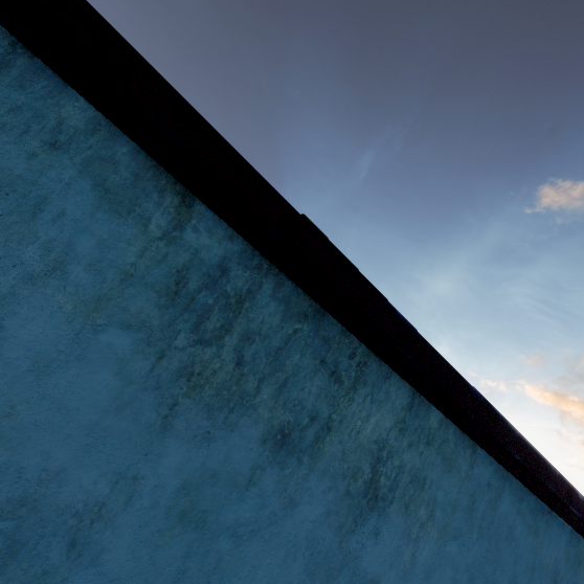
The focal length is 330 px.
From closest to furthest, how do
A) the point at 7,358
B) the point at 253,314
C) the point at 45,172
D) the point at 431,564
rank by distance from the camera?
the point at 7,358
the point at 45,172
the point at 253,314
the point at 431,564

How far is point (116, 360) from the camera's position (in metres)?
1.30

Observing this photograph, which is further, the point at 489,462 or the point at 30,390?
the point at 489,462

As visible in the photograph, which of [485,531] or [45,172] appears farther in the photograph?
[485,531]

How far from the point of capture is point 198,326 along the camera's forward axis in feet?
4.80

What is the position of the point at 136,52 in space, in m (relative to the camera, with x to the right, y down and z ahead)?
(-0.61, -0.93, 1.31)

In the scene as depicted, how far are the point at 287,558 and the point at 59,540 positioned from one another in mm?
1021

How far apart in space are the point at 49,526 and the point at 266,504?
2.86ft

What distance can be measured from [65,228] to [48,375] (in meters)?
0.54

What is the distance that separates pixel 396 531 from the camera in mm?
1991

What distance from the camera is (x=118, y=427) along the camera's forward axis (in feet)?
4.23

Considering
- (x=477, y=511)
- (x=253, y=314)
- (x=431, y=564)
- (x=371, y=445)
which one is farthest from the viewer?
(x=477, y=511)

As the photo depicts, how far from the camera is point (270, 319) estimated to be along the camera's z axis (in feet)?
5.39

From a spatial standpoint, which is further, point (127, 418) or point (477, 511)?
point (477, 511)

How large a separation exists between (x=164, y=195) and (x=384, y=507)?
206 centimetres

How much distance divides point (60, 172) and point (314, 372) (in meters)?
1.41

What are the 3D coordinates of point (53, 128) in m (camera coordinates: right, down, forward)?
(-0.89, -0.61, 1.23)

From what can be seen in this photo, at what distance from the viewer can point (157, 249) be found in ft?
4.58

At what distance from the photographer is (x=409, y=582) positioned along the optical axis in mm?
2029

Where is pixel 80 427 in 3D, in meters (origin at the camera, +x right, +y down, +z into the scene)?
(-0.79, 0.51, 1.23)

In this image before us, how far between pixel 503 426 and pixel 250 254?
224cm

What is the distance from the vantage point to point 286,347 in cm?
168

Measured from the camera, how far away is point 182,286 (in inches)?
56.7
